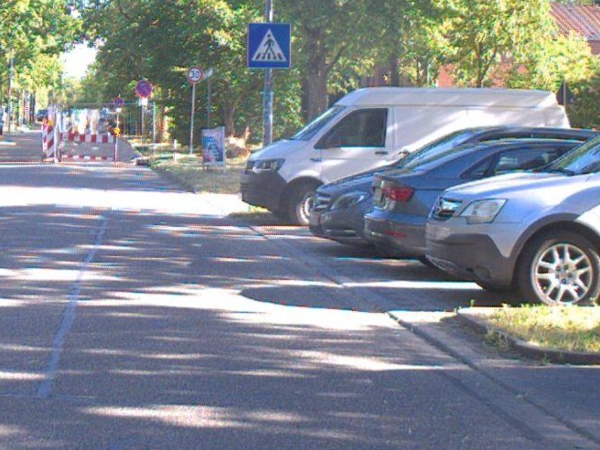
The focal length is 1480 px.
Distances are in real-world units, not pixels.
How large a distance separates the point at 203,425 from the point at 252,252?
10.4 m

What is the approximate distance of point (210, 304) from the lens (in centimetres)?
1243

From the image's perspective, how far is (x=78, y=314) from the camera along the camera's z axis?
11.3 m

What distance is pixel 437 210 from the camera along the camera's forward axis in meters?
13.9

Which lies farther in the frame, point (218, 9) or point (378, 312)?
point (218, 9)

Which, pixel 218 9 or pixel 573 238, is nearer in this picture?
pixel 573 238

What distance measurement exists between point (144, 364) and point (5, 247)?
7898 millimetres

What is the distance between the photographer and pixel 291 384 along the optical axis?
8.79 meters

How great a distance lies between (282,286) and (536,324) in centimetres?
332

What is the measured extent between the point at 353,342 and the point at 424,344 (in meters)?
0.56

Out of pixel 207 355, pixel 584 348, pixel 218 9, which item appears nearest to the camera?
pixel 207 355

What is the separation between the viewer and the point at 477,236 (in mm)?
13147

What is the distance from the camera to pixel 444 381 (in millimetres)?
9202

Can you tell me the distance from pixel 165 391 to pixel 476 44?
5721 centimetres

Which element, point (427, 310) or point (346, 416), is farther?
point (427, 310)

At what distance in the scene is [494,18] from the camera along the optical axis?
2407 inches

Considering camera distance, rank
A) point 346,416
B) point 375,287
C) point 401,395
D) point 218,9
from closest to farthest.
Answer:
point 346,416
point 401,395
point 375,287
point 218,9

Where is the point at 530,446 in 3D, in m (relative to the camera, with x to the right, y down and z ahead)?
(1.10, 1.01, 7.40)

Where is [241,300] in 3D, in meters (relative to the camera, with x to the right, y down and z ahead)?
(-0.51, 0.62, 12.85)

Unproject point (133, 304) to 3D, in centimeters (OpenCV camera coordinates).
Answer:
(-137, 63, 1215)

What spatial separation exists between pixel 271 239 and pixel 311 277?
506 cm

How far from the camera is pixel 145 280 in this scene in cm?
1398

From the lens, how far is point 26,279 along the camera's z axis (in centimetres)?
1345
